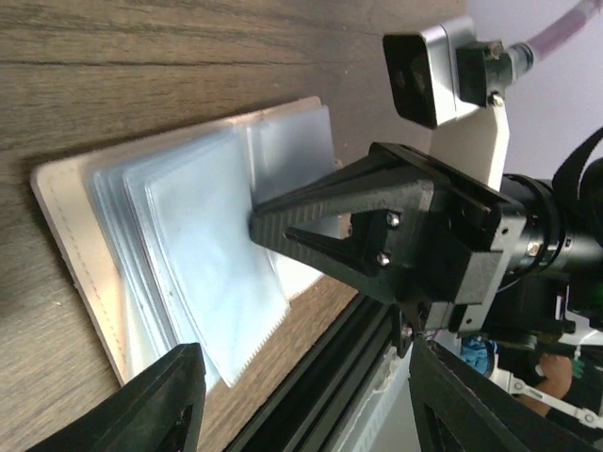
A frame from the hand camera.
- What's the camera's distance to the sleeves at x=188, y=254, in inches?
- Approximately 5.5 in
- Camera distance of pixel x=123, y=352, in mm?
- Approximately 126 mm
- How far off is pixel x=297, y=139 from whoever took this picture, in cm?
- Approximately 18.7 cm
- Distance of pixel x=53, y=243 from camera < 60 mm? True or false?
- False
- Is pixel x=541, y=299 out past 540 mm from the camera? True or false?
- False
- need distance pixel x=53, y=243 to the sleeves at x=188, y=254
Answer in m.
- Approximately 0.044 m
